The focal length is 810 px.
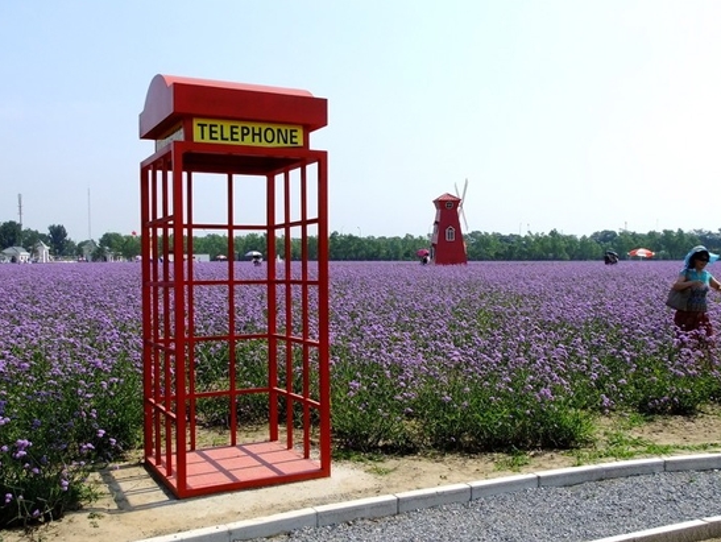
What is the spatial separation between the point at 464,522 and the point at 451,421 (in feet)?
5.64

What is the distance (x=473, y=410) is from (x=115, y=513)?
292cm

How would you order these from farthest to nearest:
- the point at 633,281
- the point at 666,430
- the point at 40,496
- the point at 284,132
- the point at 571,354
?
the point at 633,281 > the point at 571,354 > the point at 666,430 > the point at 284,132 > the point at 40,496

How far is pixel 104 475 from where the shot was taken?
18.8ft

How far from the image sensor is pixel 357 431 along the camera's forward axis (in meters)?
6.42

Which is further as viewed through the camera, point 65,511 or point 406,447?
point 406,447

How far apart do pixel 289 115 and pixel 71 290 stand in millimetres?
11565

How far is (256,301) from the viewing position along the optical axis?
13.0 meters

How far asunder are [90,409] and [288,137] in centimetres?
247

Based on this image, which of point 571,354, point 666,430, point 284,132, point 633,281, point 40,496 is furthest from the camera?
point 633,281

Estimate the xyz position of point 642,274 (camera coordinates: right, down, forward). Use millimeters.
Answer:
(9276, 130, 26637)

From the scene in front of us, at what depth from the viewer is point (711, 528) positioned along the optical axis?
456 centimetres

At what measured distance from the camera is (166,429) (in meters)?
5.52

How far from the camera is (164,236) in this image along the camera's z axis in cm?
581

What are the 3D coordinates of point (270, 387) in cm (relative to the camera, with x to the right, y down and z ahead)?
(-73, 95, 664)

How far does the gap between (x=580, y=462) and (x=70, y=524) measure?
3.52m

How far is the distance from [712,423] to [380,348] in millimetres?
3263

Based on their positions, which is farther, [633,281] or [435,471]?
[633,281]

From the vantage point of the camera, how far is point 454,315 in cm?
1234

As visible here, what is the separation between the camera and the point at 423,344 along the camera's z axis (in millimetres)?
9524

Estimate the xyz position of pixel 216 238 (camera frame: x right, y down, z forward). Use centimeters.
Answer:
(-1371, -314, 7773)

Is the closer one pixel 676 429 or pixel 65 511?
pixel 65 511

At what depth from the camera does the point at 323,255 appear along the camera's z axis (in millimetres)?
5613
